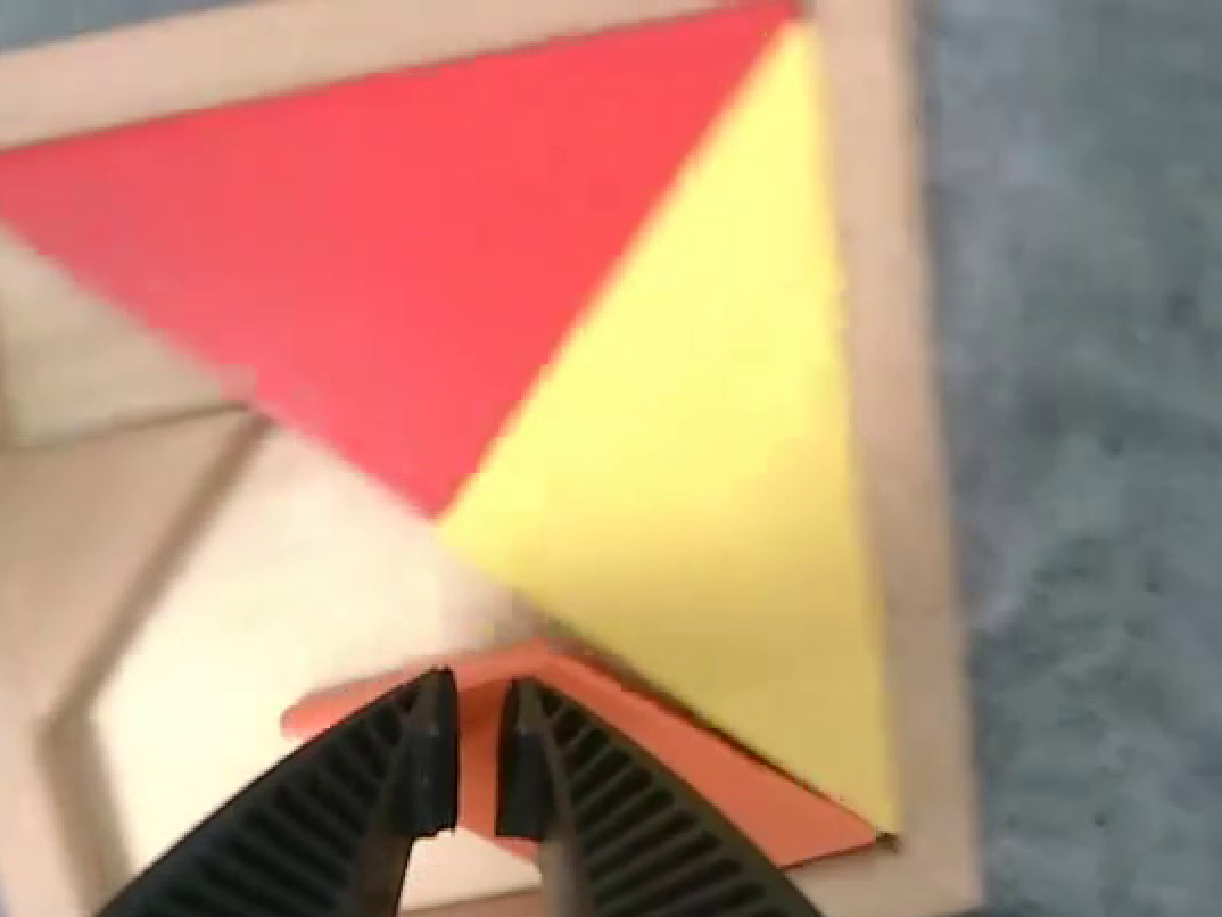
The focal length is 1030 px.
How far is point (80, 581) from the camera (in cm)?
12.5
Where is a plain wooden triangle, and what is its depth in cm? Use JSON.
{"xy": [80, 524], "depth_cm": 12.4}
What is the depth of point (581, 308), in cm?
11.4
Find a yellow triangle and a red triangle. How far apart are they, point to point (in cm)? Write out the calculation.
Yellow triangle: pixel (665, 499), depth: about 11.7 cm
Red triangle: pixel (378, 249), depth: about 11.3 cm
Gap across the image: about 4.2 cm
Depth gap = 11.7 - 11.3 = 0.4 cm
Straight-line distance = sqrt(gap across the image^2 + depth gap^2) = sqrt(4.2^2 + 0.4^2) = 4.2 cm
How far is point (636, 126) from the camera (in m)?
0.11
